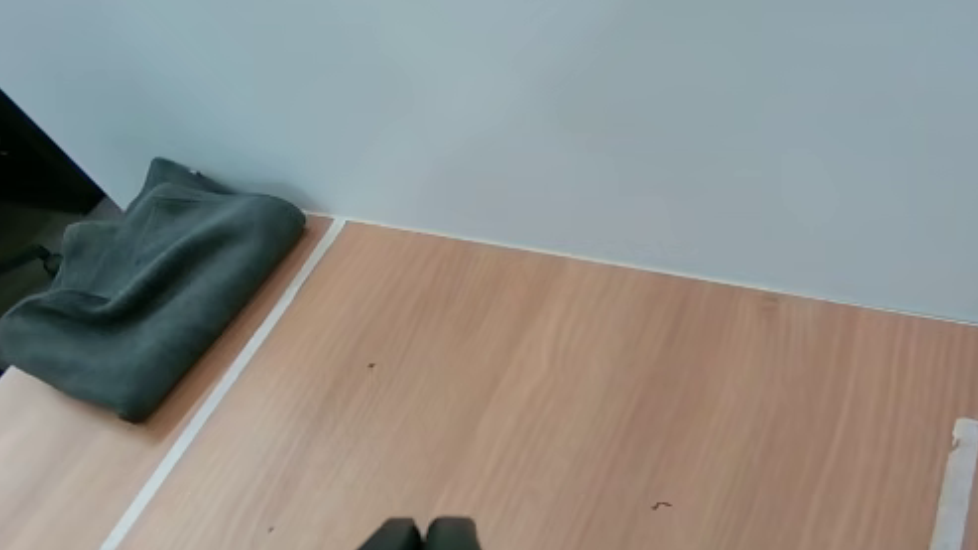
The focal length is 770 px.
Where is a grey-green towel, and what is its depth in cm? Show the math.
Pixel: (147, 286)
Endpoints: (57, 387), (221, 187)
Size in pixels = sqrt((221 - 57)**2 + (387 - 187)**2) = 259 px
Physical size ~ 19.8 cm
Depth = focal length * physical size / size in pixels = 770 * 19.8 / 259 = 58.9 cm
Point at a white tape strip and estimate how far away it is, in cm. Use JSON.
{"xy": [227, 380], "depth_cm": 54.0}
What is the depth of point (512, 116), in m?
0.424
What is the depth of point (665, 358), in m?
0.450
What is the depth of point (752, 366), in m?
0.430
